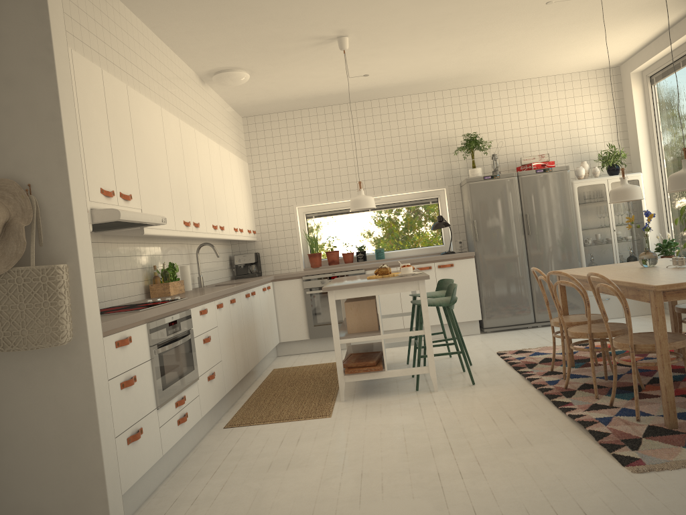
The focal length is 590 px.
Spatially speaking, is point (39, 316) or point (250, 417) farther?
point (250, 417)

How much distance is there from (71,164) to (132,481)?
1.44 meters

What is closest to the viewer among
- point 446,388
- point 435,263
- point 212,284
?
point 446,388

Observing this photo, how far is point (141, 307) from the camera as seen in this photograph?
3286 millimetres

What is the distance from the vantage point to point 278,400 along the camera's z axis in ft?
15.3

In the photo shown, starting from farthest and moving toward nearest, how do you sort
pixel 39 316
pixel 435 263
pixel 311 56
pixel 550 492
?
pixel 435 263
pixel 311 56
pixel 550 492
pixel 39 316

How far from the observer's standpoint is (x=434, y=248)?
735 centimetres

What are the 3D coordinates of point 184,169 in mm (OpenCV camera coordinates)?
(-1268, -665, 4754)

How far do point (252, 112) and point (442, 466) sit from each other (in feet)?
17.3

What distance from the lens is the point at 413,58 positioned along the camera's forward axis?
5807mm

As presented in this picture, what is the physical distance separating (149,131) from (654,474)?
3.55 meters

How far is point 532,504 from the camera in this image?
2411 mm

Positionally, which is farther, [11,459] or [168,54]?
[168,54]

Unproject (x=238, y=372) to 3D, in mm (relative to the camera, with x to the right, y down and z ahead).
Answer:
(-844, 961, 4785)

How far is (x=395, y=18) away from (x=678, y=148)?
3.59m

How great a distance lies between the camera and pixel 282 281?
6754 mm

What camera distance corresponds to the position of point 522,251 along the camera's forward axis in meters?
6.64

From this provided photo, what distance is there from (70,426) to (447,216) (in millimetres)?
5620

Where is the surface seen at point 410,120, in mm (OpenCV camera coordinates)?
(825, -1609, 7207)

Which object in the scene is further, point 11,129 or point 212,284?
point 212,284

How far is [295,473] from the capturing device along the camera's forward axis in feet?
10.1

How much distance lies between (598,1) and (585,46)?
1285mm

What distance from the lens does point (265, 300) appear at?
20.5 ft
